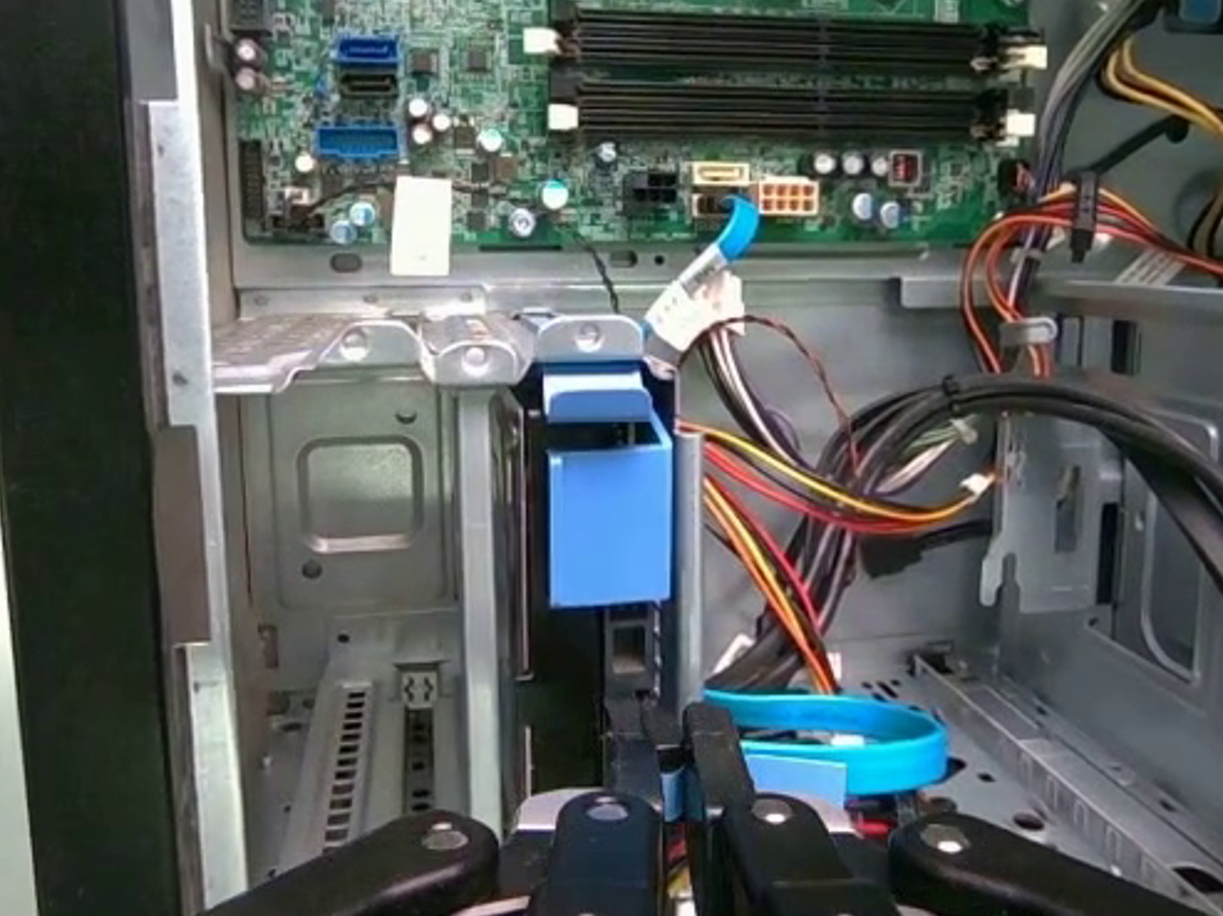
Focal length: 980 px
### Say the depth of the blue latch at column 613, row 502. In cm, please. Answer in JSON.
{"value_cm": 16.0}

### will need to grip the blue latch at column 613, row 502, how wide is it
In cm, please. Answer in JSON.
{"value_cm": 2.1}

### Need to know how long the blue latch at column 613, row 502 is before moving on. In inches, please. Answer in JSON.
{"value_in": 1.5}

